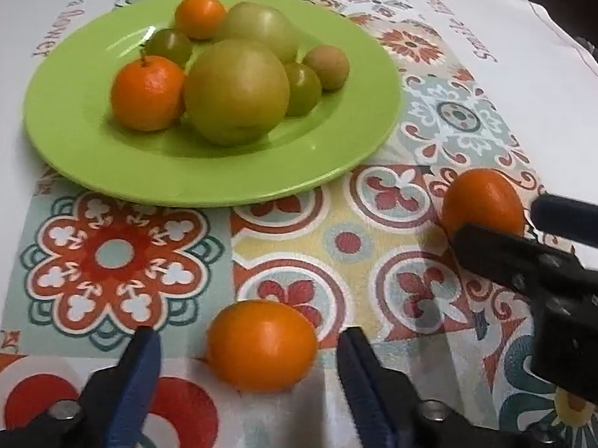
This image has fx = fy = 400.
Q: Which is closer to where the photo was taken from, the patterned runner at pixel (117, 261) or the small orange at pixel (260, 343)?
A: The small orange.
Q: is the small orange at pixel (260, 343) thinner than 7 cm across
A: Yes.
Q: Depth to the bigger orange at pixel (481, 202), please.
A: 14.0 cm.
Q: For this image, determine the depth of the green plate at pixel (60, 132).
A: 17.7 cm.
